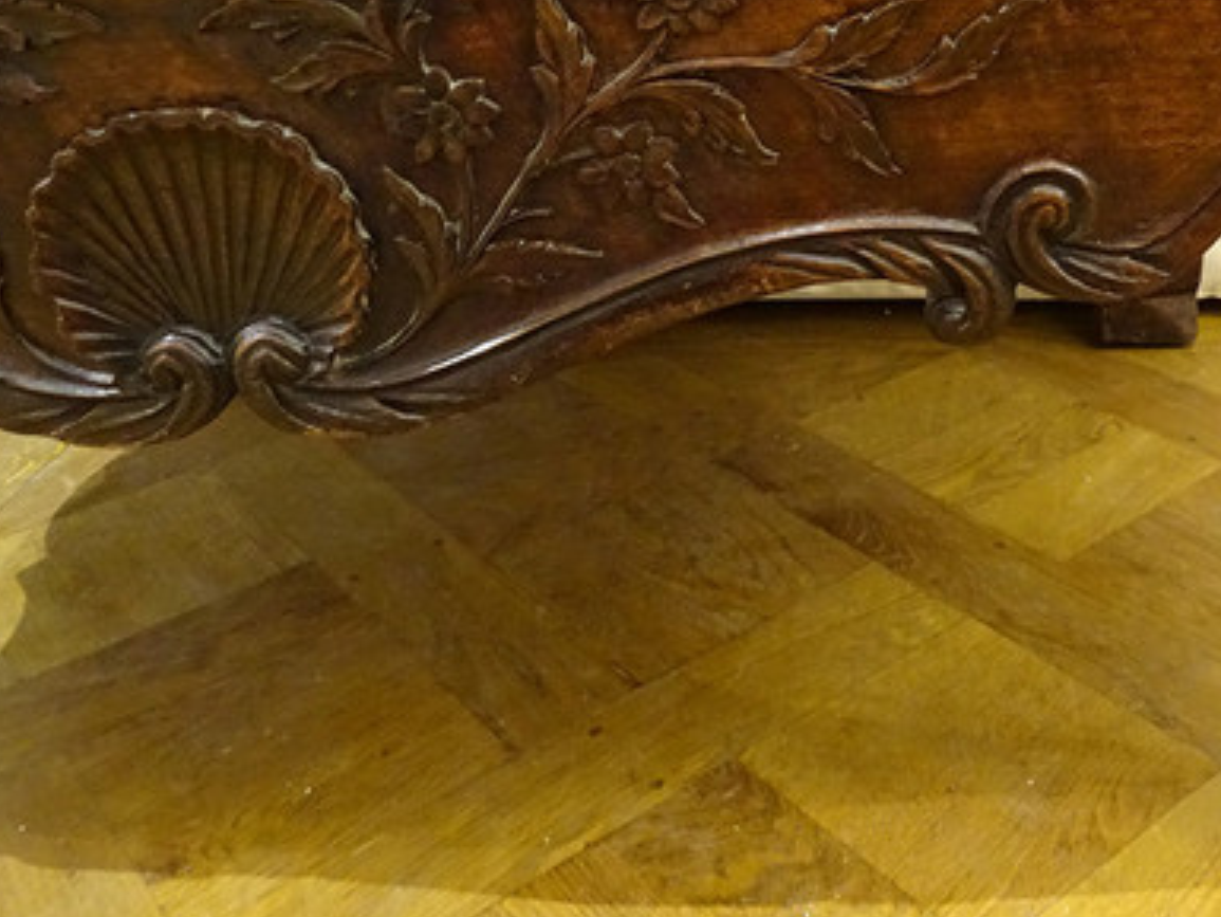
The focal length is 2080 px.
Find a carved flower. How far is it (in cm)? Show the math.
Pixel: (639, 169)
Endpoints: (591, 134), (702, 220)
Size in the image = sqrt((702 - 591)^2 + (220 - 134)^2) = 140 px
Real size: about 5.5 cm
Distance = focal length * real size / size in the image = 2080 * 5.5 / 140 = 81.7 cm
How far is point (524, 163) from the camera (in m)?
0.820
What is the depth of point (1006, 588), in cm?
116.1
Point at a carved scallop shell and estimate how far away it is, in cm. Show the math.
Pixel: (195, 233)
Endpoints: (30, 226), (366, 242)
Size in the image = sqrt((366 - 30)^2 + (242 - 226)^2) = 336 px
Real size: about 13.3 cm
Distance = focal length * real size / size in the image = 2080 * 13.3 / 336 = 82.3 cm
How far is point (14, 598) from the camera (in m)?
1.172
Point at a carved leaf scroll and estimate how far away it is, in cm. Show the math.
Pixel: (591, 106)
Endpoints: (210, 30), (997, 55)
Size in the image = sqrt((997 - 210)^2 + (55 - 30)^2) = 787 px
Real size: about 30.6 cm
Distance = focal length * real size / size in the image = 2080 * 30.6 / 787 = 80.9 cm
